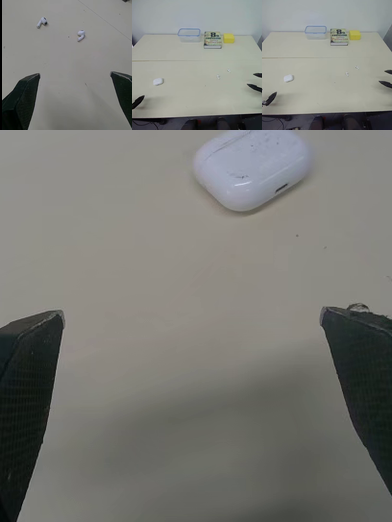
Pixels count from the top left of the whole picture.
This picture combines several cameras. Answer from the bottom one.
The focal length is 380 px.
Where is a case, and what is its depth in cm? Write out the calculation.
Pixel: (252, 161)
Opposite edges: (207, 191), (295, 134)
Apparent size = sqrt((295 - 207)^2 + (191 - 134)^2) = 105 px
Actual size: about 4.6 cm
Depth = focal length * actual size / apparent size = 380 * 4.6 / 105 = 16.6 cm
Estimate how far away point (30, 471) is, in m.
0.074
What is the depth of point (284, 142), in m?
0.163
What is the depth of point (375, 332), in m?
0.076
